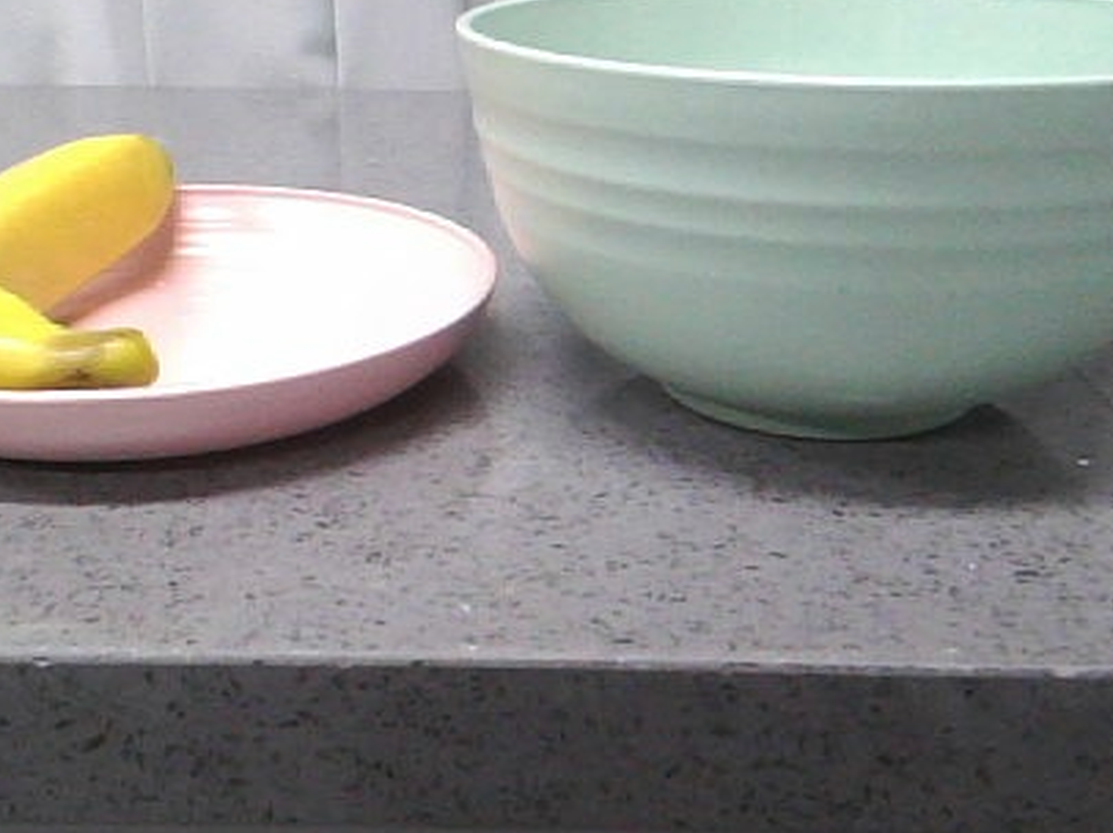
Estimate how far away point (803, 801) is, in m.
0.263
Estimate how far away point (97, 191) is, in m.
0.413
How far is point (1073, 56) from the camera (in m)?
0.393
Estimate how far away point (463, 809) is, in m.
0.265
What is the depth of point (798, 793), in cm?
26.2
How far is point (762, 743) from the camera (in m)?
0.257
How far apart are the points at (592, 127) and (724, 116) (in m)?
0.032
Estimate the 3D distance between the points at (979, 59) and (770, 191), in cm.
18.9
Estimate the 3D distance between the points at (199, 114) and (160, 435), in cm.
59.5
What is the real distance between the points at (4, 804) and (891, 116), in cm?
21.7
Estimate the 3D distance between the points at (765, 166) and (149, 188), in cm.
23.9
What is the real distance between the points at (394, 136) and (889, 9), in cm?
46.6
